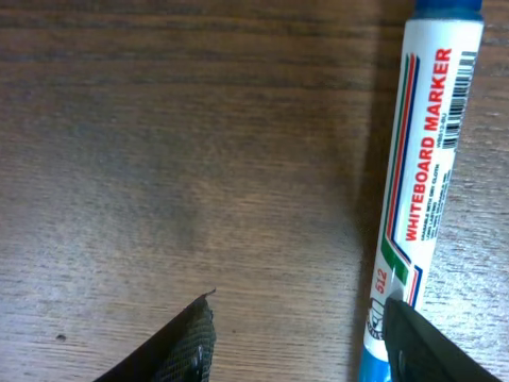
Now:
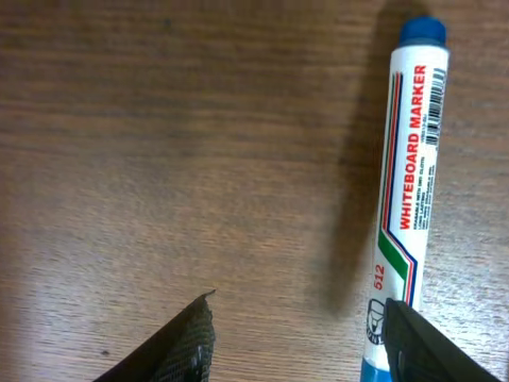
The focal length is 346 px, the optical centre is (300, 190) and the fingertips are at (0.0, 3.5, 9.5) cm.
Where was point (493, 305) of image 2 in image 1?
out of view
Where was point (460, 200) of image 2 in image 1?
[501, 139]
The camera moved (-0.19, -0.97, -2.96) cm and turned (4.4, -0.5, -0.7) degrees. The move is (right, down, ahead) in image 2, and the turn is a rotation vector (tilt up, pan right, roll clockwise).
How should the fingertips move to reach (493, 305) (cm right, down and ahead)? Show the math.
Same point in image 1: out of view, so can't triangulate
Depth by eye ≈ 13.4 cm
Right of the camera = (x - centre x) × depth / focal length = (493 - 300) × 13.4 / 346 = 7.5 cm
Down from the camera = (y - centre y) × depth / focal length = (305 - 190) × 13.4 / 346 = 4.5 cm
From the fingertips = (right, down, depth) - fingertips = (7.5, 4.5, 13.4) - (0.0, 3.5, 9.5) = (7.5, 1.0, 3.9) cm
Between the fingers? no
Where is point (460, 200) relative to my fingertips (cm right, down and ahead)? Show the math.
Same point in image 1: (501, 139)
Lens distortion: small
Corrected for the turn = (501, 139) rotated by (-4.4, 0.5, 0.7) degrees = (504, 168)
Parallax in x = 504 - 460 = 44 px
Pixels from centre = 504 - 300 = 204 px
Depth = (focal length × move right - pixels from centre × move ahead) / parallax = (346 × (-0.19) - 204 × (-2.96)) / 44 = (-65.74 - (-603.84)) / 44 = 538.1 / 44 = 12.2 cm
Right of the camera = (x - centre x) × depth / focal length = (460 - 300) × 12.2 / 346 = 5.6 cm
Down from the camera = (y - centre y) × depth / focal length = (200 - 190) × 12.2 / 346 = 0.4 cm
From the fingertips = (right, down, depth) - fingertips = (5.6, 0.4, 12.2) - (0.0, 3.5, 9.5) = (5.6, -3.1, 2.7) cm
Between the fingers? no
